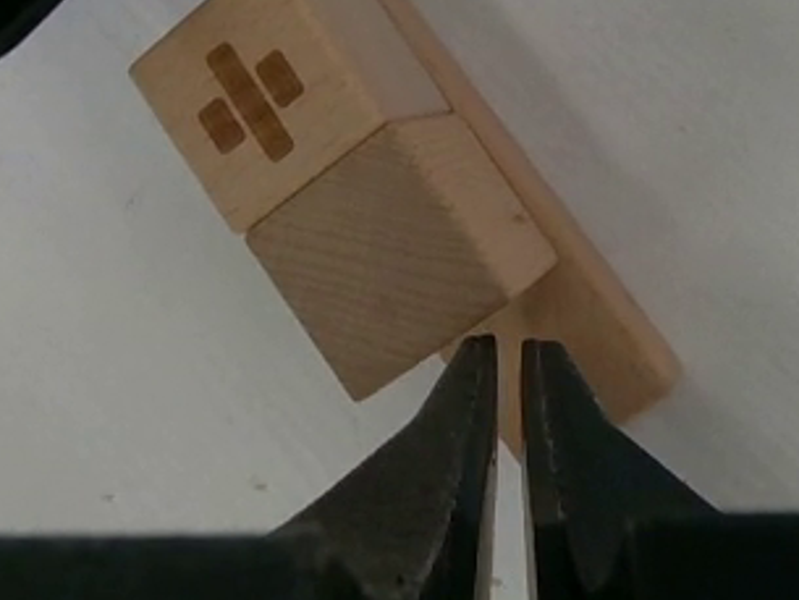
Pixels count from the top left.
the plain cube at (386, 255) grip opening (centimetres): 4
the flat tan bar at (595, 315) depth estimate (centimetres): 17
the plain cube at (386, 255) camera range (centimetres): 14
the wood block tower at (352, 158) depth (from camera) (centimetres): 14
